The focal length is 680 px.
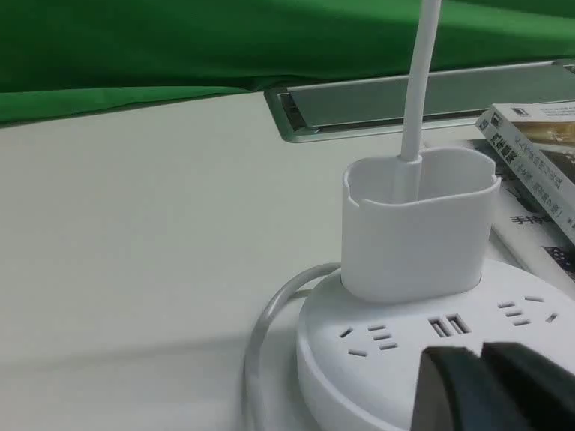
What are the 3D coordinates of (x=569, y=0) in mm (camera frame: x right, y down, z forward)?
(251, -193, 643)

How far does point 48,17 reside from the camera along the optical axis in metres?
0.564

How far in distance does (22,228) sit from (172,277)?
4.79 inches

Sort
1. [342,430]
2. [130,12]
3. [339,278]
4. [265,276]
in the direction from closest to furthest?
[342,430], [339,278], [265,276], [130,12]

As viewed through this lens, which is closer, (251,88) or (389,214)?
(389,214)

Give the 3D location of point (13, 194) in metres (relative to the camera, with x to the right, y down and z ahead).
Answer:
(-0.198, -0.015, 0.476)

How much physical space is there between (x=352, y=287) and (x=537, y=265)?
0.122 m

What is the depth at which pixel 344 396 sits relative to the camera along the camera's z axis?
11.16 inches

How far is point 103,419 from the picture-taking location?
30.5 cm

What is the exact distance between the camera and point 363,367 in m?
0.291

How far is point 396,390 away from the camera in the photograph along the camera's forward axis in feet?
0.916

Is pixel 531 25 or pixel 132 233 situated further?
pixel 531 25

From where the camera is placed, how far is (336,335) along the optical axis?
0.308 metres

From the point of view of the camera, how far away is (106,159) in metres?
0.519

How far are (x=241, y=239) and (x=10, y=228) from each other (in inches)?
6.19

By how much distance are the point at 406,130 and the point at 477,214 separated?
0.049 meters

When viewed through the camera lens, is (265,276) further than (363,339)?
Yes

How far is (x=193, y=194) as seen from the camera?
470 millimetres

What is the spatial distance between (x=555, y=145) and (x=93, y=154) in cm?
32.9

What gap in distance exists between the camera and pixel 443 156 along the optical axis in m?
0.328

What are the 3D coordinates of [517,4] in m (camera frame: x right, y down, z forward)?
(0.205, -0.189, 0.637)

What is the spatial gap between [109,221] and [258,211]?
0.329 feet

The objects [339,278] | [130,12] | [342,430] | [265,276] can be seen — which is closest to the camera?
[342,430]
